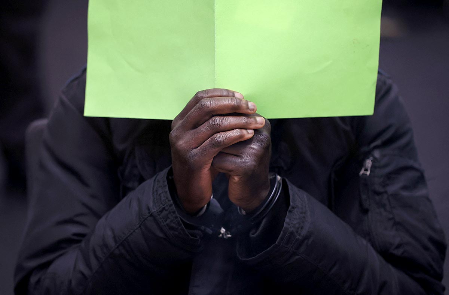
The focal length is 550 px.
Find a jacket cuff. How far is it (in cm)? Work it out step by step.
Position in the image: (173, 216)
Edges: (154, 178), (191, 250)
Size in pixels = √((191 − 154)² + (250 − 178)²) = 81 px
Real size ≈ 10.3 cm
Distance from the camera = focal length × real size ÷ size in pixels = 550 × 10.3 ÷ 81 = 69.9 cm
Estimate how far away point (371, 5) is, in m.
0.710
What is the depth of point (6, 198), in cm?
92.5
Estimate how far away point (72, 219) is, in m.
0.811
